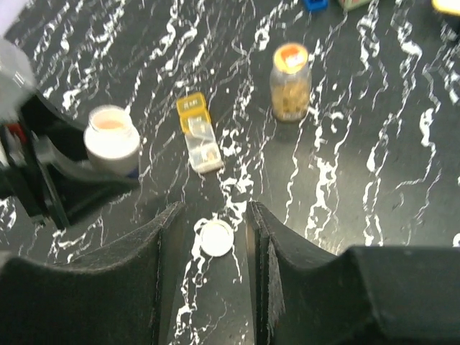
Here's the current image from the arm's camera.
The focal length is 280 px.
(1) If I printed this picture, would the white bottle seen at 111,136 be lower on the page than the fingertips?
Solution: No
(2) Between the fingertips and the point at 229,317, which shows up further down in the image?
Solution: The point at 229,317
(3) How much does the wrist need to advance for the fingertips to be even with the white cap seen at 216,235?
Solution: 3.3 inches
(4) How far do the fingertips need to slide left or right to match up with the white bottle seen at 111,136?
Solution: Left: 3.9 inches
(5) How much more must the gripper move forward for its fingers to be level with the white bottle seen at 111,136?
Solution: 4.3 inches
